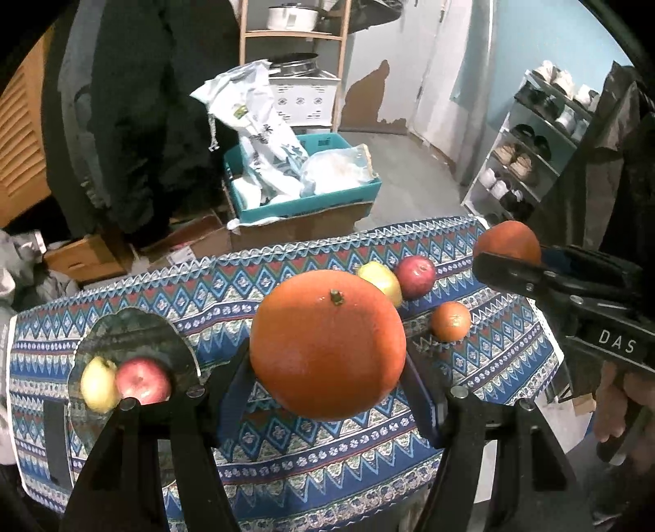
**Give the pixel coordinates of a red apple.**
(416,276)

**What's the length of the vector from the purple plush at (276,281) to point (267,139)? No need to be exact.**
I can't answer that: there isn't a purple plush in the photo.

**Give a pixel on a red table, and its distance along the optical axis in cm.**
There isn't a red table in this view.

**How far does point (354,111) lie from the point of view of this shot? No need to be exact.**
Approximately 144 centimeters.

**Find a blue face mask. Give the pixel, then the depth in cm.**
I can't spot any blue face mask.

**Identify whichever of point (371,123) and the small orange at (450,321) lies farther from the camera.**
Point (371,123) is more distant.

